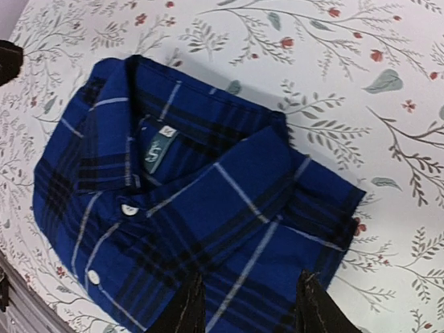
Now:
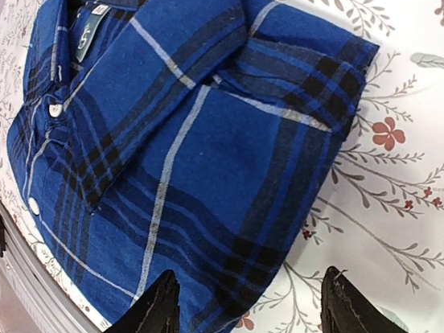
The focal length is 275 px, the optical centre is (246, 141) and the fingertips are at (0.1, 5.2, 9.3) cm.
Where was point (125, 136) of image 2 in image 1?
[215, 247]
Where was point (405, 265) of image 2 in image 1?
[369, 299]
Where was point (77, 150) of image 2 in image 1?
[166, 250]
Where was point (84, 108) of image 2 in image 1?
[169, 219]
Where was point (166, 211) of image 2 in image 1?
[240, 292]
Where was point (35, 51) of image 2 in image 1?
[90, 144]
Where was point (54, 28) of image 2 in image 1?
[124, 137]
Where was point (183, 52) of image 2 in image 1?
[261, 200]
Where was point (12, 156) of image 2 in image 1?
[46, 226]
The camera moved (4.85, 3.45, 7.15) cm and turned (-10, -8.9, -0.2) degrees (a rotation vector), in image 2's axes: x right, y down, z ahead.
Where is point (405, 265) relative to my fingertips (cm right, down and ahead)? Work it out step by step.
Same point in image 1: (369, 299)
Lens distortion: too large to triangulate
Depth by eye ≈ 10.0 cm
Right of the camera ≈ 7.1 cm
Down from the camera ≈ 5.5 cm
From the fingertips = (right, down, depth) − fingertips = (7.1, 5.5, 10.0) − (0.1, 5.2, 9.3) = (7.0, 0.3, 0.7) cm
If I closed now, would that point be between the fingertips? no
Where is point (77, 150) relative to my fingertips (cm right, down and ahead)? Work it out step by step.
Same point in image 1: (166, 250)
Lens distortion: too large to triangulate
Depth by eye ≈ 11.5 cm
Right of the camera ≈ -8.1 cm
Down from the camera ≈ 0.4 cm
From the fingertips = (right, down, depth) − fingertips = (-8.1, 0.4, 11.5) − (0.1, 5.2, 9.3) = (-8.2, -4.8, 2.2) cm
If I closed now, would that point be between the fingertips? no
